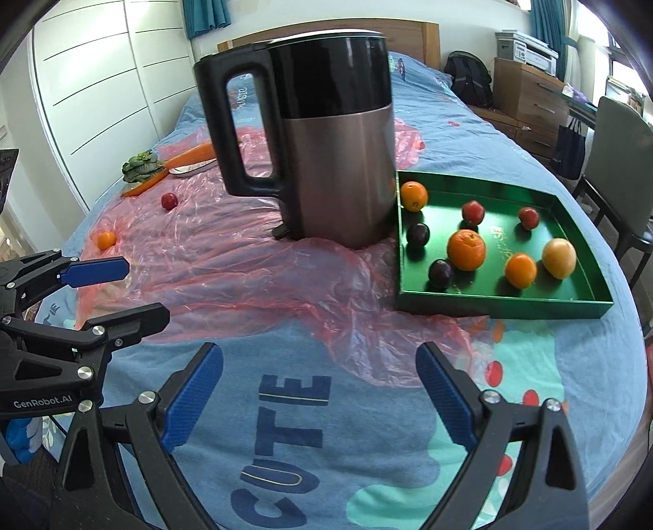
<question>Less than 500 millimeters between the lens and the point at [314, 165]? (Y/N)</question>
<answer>Y</answer>
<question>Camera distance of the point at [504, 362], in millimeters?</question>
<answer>Its depth is about 167 millimeters.</answer>
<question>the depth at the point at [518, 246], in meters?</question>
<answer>That's 0.248 meters.</answer>
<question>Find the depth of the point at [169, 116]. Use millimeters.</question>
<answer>Roughly 1228 millimeters from the viewpoint.</answer>
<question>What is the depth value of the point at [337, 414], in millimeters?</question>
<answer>About 171 millimeters.</answer>
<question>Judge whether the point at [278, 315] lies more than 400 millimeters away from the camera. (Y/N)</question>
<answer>N</answer>
